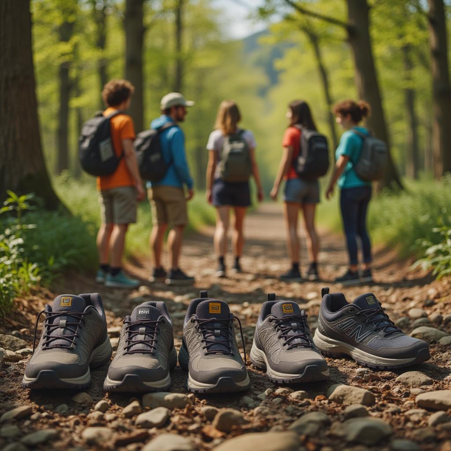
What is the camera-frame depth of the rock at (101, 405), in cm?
241.4
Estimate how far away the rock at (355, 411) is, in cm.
229.1
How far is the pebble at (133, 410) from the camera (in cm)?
235.9
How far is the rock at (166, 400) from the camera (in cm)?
244.7
